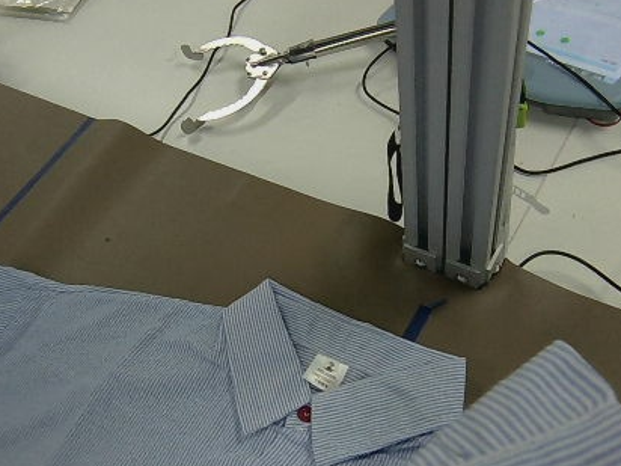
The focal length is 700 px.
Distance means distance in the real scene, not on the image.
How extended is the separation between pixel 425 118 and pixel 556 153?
35.6 cm

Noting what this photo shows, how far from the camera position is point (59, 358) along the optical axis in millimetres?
537

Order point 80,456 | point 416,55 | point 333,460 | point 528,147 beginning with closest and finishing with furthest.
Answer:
point 416,55, point 333,460, point 80,456, point 528,147

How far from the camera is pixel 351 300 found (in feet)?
1.752

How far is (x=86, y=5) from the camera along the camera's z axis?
103.5 cm

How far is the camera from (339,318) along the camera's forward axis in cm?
52.3

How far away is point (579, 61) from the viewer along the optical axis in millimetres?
760

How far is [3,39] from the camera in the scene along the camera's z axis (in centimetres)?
101.7

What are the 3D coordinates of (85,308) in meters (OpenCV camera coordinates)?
(-0.187, 0.062, 0.565)

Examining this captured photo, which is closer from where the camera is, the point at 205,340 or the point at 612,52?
the point at 205,340

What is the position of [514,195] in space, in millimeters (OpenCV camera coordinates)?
(200, -36, 706)

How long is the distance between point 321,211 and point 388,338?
13.6cm

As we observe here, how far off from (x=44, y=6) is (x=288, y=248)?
0.698m

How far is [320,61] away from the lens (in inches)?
34.48

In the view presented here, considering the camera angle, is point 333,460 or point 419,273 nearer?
point 333,460

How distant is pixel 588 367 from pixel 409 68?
234 millimetres

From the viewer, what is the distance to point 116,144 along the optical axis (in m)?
0.679

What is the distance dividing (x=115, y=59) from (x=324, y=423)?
0.660 metres

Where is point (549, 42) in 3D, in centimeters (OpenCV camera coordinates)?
(25.4, -20.2, 78.2)

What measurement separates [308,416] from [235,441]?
53 mm

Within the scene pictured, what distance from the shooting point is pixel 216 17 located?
3.168 feet

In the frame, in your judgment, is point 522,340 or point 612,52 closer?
point 522,340

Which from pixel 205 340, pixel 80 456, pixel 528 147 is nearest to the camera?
pixel 80 456
